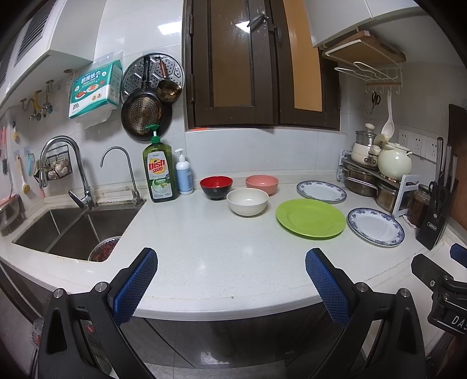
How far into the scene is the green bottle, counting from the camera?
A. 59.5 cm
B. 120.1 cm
A. 59.5 cm

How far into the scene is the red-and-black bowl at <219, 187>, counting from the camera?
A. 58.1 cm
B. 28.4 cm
A. 58.1 cm

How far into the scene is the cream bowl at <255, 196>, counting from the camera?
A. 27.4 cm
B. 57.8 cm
B. 57.8 cm

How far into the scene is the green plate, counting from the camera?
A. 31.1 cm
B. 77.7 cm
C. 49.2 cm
C. 49.2 cm

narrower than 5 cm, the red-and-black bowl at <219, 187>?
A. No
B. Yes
A. No

